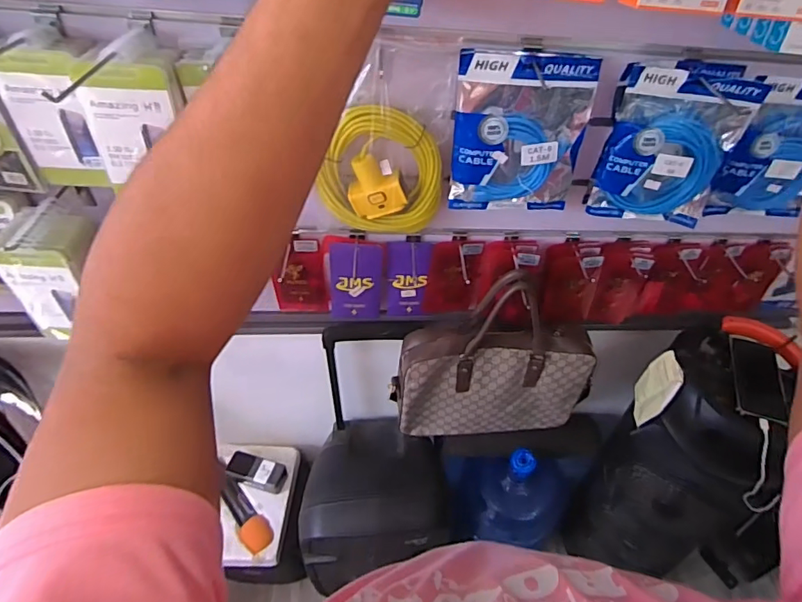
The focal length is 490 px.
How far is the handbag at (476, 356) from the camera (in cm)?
91.0
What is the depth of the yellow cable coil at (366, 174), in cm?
68.4
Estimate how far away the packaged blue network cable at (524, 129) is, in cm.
67.5
